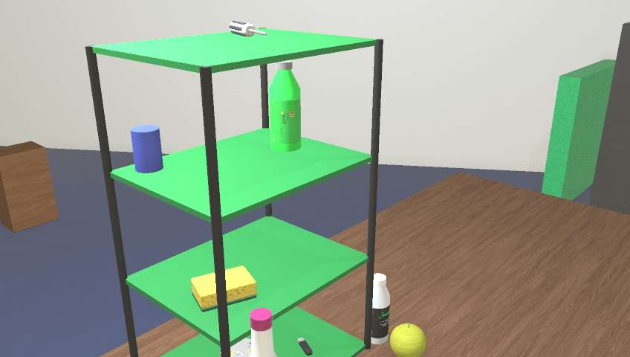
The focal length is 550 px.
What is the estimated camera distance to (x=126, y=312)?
1.019 meters

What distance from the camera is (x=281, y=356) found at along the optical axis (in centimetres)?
111.2

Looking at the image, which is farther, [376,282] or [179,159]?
[376,282]

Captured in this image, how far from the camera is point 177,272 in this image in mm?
1019

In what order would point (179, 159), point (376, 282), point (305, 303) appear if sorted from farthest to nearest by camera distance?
1. point (305, 303)
2. point (376, 282)
3. point (179, 159)

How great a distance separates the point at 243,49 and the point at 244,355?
0.591 m

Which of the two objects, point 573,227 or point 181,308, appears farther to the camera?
point 573,227

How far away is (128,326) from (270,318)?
0.415 m

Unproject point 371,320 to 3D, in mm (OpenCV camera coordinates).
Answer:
(116, 288, 1127)

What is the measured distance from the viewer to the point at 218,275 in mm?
773

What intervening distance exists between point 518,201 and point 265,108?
1083 millimetres

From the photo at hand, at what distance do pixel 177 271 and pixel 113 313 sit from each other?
60.50 inches

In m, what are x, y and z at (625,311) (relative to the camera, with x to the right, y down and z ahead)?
(0.714, 0.305, 1.272)

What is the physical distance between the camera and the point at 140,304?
95.95 inches

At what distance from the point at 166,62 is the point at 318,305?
0.751m

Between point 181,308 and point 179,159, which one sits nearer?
point 181,308

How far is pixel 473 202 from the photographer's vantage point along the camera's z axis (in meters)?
1.860

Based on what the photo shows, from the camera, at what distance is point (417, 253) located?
1.528 m

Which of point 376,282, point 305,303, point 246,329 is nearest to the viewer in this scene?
point 246,329

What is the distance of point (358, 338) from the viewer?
117.9 centimetres

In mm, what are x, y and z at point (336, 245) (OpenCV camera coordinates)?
(44, 136, 1116)

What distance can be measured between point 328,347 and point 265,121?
48.7 cm

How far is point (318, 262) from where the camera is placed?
1.052 meters
